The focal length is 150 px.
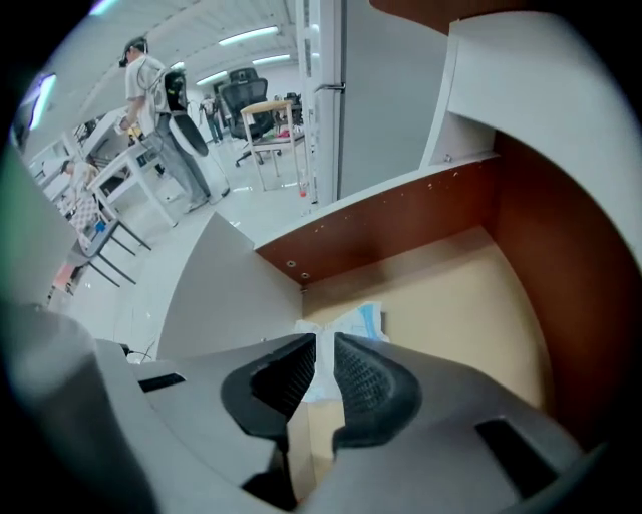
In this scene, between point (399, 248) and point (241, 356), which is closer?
point (241, 356)

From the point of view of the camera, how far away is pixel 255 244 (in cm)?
17.5

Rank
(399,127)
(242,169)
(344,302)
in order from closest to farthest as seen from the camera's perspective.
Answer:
1. (344,302)
2. (399,127)
3. (242,169)

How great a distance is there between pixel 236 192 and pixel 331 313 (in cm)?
170.9

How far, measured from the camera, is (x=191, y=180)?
108.2 cm

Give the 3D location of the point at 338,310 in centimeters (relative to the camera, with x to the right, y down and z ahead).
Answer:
(2.2, 7.6, 20.2)

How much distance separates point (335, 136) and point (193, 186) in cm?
150.0

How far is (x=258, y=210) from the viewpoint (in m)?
1.209

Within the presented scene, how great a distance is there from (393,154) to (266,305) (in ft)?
1.953

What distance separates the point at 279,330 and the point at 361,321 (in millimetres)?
102

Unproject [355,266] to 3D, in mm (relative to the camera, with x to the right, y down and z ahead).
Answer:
(47, 15, 211)

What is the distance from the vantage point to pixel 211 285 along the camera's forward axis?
0.388 ft

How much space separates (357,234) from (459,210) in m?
0.125

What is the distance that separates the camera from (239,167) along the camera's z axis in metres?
1.878

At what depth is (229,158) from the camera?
2.221 metres

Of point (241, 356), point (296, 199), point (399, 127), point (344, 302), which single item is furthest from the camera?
point (296, 199)

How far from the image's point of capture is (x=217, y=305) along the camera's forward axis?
117 millimetres

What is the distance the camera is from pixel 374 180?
0.533 metres

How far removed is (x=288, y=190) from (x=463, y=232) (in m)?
1.456

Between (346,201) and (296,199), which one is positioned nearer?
(346,201)

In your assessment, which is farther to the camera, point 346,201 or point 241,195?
point 241,195

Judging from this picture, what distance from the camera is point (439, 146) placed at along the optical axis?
9.8 centimetres

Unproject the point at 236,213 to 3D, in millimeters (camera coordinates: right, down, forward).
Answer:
(-755, -370, 1206)
